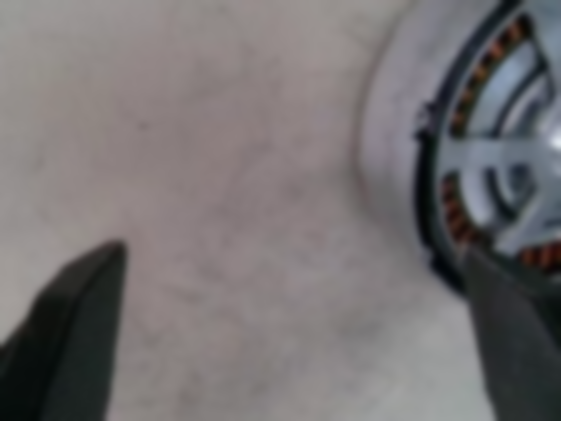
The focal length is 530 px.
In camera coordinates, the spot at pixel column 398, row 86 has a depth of 124mm.
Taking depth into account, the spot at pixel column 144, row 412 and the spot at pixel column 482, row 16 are 140mm apart.
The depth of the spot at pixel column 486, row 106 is 122mm.
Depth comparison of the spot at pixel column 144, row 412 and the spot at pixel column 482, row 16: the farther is the spot at pixel column 144, row 412.
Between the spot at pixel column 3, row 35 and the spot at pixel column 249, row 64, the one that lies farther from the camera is the spot at pixel column 249, row 64.
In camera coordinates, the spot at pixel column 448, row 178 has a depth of 126mm.
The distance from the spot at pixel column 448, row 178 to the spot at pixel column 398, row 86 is 24mm.
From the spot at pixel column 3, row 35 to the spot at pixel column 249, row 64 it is 56mm.
